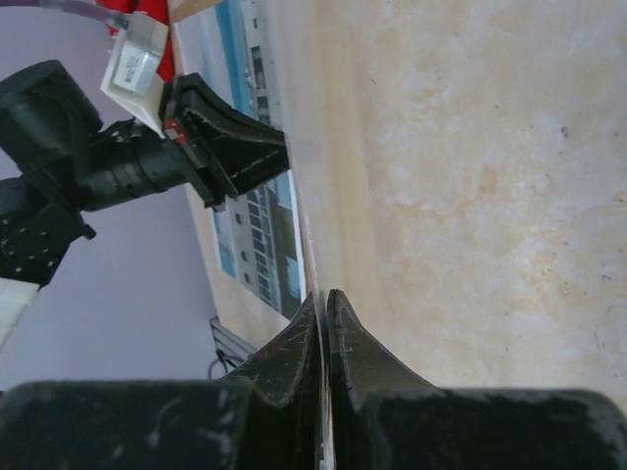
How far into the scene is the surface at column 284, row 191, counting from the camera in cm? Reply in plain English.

Around 49.6 centimetres.

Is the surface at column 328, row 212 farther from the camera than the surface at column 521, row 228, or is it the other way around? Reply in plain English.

The surface at column 328, row 212.

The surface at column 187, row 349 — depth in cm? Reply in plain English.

I'd estimate 92.2 centimetres.

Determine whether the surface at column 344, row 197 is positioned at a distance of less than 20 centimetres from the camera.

Nope.

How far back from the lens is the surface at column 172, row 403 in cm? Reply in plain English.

Roughly 3.2 centimetres.

